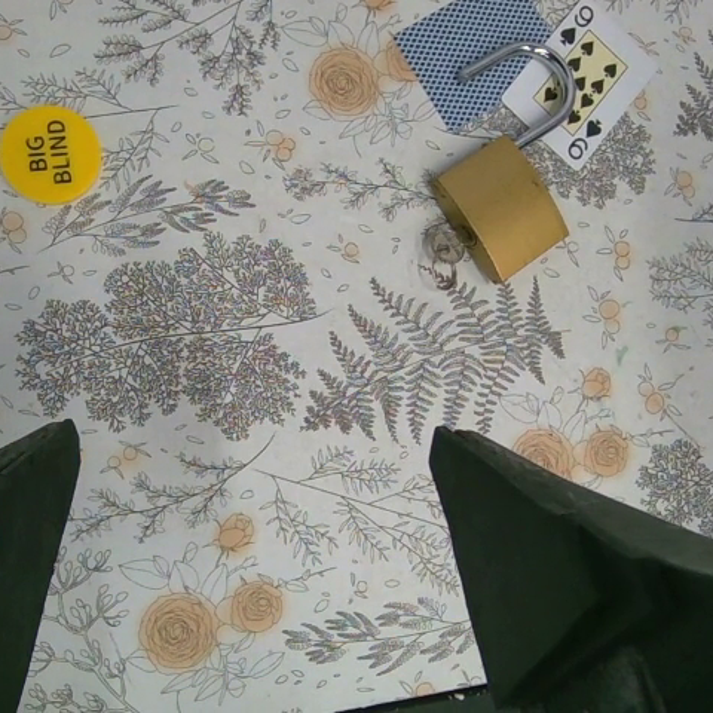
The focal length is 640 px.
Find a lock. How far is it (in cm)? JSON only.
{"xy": [498, 207], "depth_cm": 33.9}
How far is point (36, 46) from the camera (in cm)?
32.4
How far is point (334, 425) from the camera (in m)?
0.338
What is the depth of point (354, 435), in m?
0.339
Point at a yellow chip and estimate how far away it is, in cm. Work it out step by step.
Location: (48, 144)
Endpoints: (49, 106), (49, 202)
Size in pixels = 202 - 106 = 96 px
Real size ≈ 4.9 cm
Distance = focal length × real size / size in pixels = 640 × 4.9 / 96 = 32.7 cm
